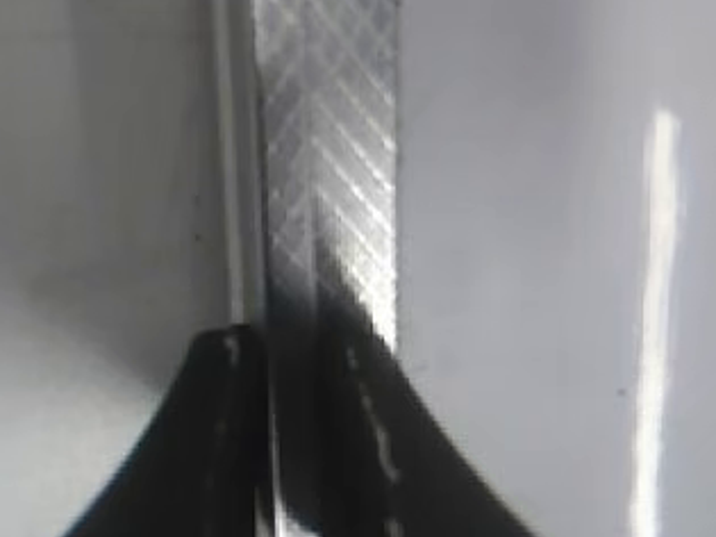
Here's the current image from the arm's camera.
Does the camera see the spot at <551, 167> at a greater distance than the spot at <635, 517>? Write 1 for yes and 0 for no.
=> 0
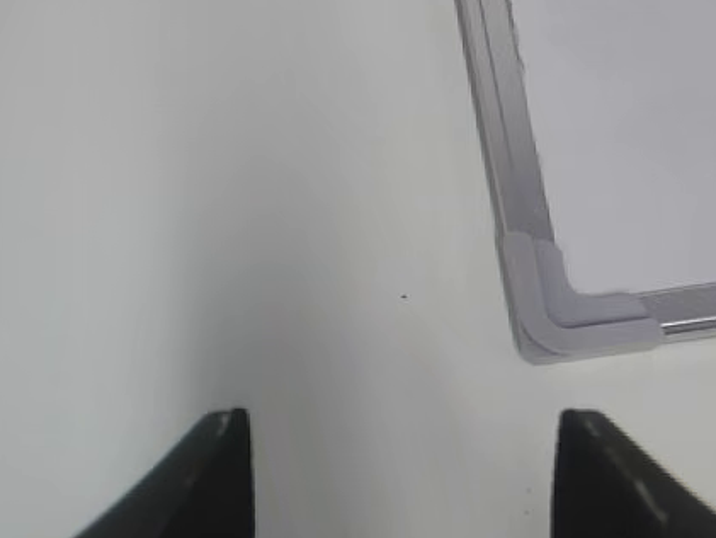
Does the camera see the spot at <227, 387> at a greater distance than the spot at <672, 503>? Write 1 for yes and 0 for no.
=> 1
